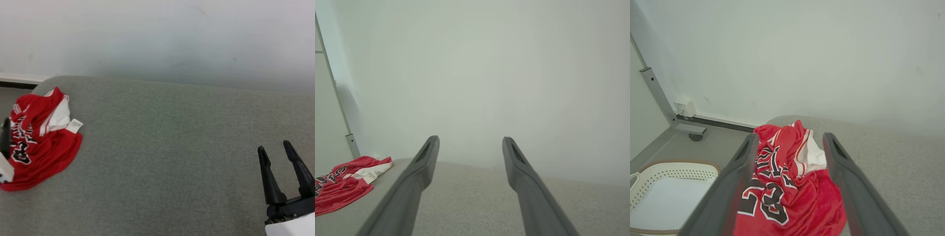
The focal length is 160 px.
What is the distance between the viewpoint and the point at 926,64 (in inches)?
19.71

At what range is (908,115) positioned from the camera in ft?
2.03

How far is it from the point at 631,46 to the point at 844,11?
2.508 ft

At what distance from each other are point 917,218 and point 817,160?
16.3 centimetres

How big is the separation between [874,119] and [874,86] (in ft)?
0.49

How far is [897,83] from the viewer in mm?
557

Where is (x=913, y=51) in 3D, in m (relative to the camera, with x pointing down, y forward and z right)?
(-0.206, 0.490, 0.390)

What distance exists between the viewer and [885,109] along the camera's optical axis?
626 mm

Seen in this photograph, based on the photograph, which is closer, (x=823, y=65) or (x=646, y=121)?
(x=823, y=65)

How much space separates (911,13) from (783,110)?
0.55m

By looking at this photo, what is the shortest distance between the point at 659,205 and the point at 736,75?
54.5 centimetres

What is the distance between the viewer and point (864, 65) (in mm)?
549

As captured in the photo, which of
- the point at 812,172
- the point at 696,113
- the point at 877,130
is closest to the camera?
the point at 812,172

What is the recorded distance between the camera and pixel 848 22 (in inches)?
19.15

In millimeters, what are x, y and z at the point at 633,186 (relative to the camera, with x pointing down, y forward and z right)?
(225, 508, -504)

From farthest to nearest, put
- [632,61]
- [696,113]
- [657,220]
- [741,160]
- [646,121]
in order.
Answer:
1. [696,113]
2. [646,121]
3. [632,61]
4. [657,220]
5. [741,160]

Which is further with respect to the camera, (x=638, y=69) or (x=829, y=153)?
(x=638, y=69)

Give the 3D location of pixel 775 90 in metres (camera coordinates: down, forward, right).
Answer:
(-0.116, 0.695, -0.053)

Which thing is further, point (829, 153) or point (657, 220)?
point (657, 220)

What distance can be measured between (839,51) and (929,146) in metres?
0.37

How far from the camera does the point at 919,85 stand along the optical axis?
54.4 centimetres

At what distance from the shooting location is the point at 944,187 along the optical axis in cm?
26.7

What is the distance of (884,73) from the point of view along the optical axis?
21.62 inches
